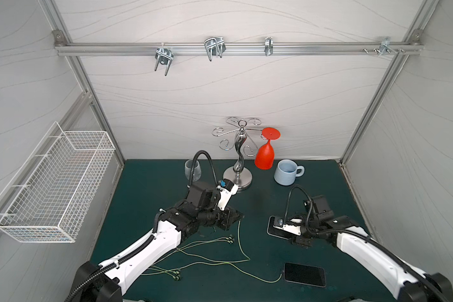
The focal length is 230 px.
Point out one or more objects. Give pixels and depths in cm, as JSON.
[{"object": "red plastic goblet", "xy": [264, 159], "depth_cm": 99.8}]
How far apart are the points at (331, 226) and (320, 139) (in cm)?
68.3
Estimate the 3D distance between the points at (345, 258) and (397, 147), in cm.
58.2
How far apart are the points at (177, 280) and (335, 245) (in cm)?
55.3
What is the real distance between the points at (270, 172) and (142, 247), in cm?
79.2
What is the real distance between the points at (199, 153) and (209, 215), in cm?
17.9
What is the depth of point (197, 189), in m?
0.618
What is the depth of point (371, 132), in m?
1.060
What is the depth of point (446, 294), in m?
0.418
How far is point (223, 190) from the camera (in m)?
0.709
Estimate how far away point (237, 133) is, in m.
0.955
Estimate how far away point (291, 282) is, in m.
0.847
